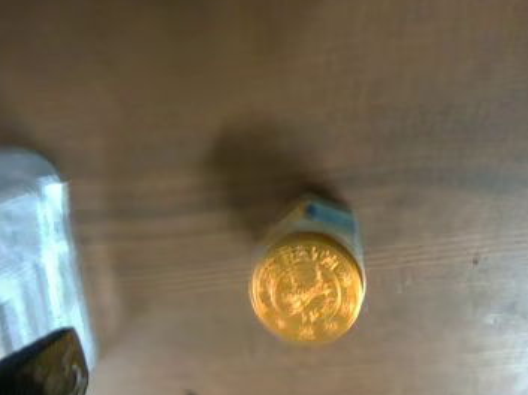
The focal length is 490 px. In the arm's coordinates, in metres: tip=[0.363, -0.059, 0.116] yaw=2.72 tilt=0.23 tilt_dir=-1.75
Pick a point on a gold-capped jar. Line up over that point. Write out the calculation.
Gold-capped jar: pixel (308, 282)
Where the gripper would land: (332, 234)
Gap right in the picture ≈ -0.007 m
Gap up in the picture ≈ -0.014 m
Picture right, in the arm's axes = (cos(yaw), sin(yaw)) = (cos(2.72), sin(2.72)) = (-0.912, 0.409)
Picture up, in the arm's axes = (-sin(yaw), cos(yaw)) = (-0.409, -0.912)
Move = gap right × picture right + gap up × picture up = -0.007 × (-0.912, 0.409) + (-0.014) × (-0.409, -0.912) = (0.012, 0.010) m
Goal = tip + move = (0.363, -0.059) + (0.012, 0.010) = (0.375, -0.049) m
Length of the move = √(0.012² + 0.010²) = 0.016 m
Lined up before moving (within 0.02 m)? 0.016 < 0.02, so yes
